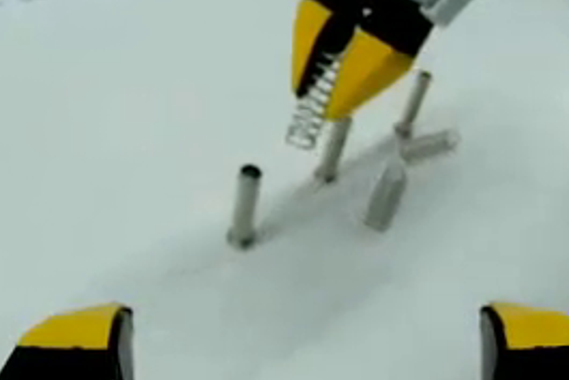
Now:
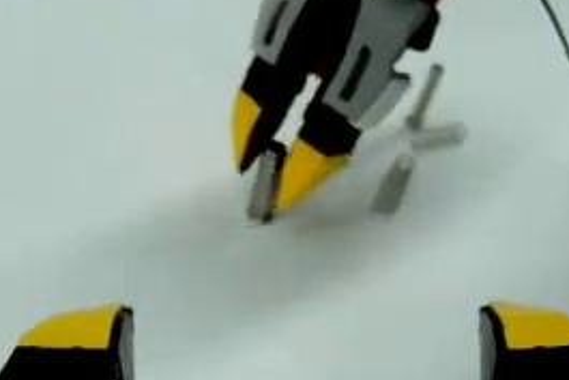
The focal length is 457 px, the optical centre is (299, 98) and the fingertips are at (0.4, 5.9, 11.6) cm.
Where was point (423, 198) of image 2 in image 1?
[418, 208]
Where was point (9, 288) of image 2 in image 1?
[3, 325]
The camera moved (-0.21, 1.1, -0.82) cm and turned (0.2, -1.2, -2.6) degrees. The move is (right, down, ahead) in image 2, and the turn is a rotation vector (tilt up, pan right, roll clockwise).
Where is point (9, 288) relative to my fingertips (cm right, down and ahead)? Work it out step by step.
Match in image 1: (3, 325)
Lens distortion: too large to triangulate
Depth by eye ≈ 19.2 cm
Right of the camera ≈ -15.5 cm
Down from the camera ≈ 10.1 cm
Offset = (right, down, depth) - fingertips = (-15.5, 10.1, 19.2) - (0.4, 5.9, 11.6) = (-15.9, 4.2, 7.6) cm
Between the fingers? no
